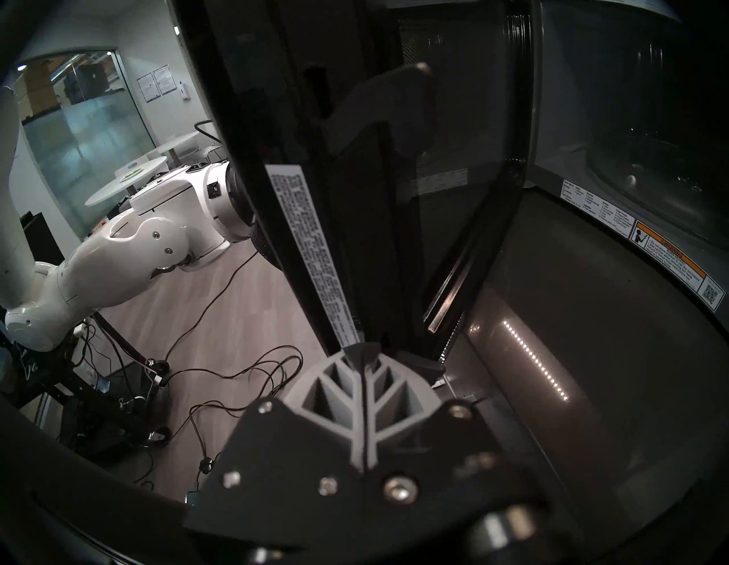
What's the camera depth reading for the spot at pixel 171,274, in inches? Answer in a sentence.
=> The distance from the camera to the spot at pixel 171,274 is 87.2 inches.
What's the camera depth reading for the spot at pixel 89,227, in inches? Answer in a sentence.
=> The distance from the camera to the spot at pixel 89,227 is 94.8 inches.
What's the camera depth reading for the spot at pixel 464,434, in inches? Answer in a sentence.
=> The distance from the camera to the spot at pixel 464,434 is 2.5 inches.
